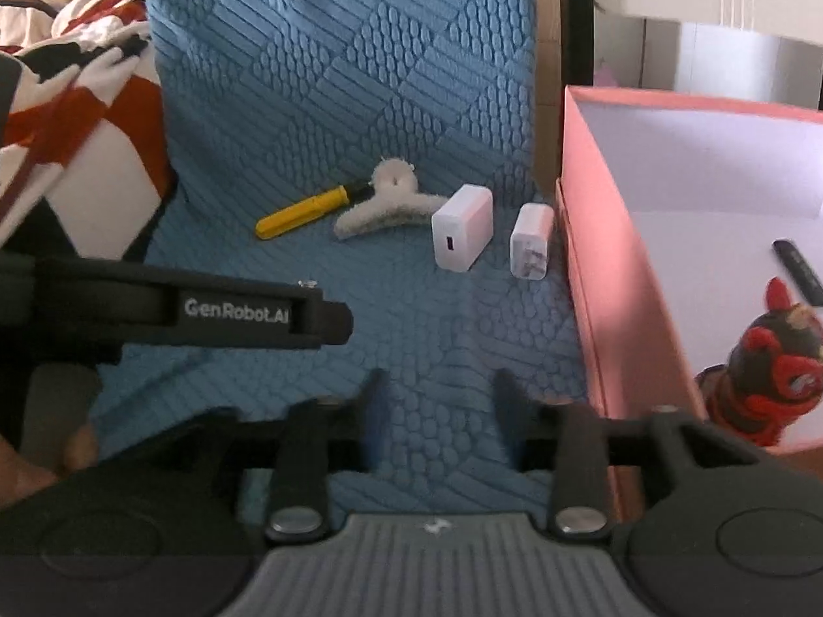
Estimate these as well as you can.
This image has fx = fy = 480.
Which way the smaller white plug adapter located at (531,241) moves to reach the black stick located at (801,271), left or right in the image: right.
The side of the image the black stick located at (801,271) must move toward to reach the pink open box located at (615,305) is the left.
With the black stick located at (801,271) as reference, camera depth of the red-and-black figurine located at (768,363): closer.
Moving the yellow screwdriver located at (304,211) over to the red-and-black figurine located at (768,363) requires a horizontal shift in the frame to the right.
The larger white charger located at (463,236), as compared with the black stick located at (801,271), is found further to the left in the image.
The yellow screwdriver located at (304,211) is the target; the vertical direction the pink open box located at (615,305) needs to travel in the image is up.
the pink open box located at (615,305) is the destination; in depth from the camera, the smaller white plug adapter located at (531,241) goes closer
